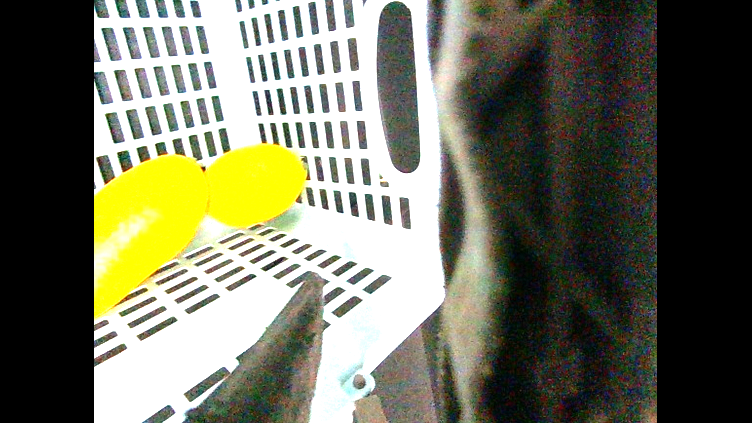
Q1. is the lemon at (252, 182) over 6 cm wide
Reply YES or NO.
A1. YES

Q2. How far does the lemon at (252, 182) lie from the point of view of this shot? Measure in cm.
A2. About 29.7 cm

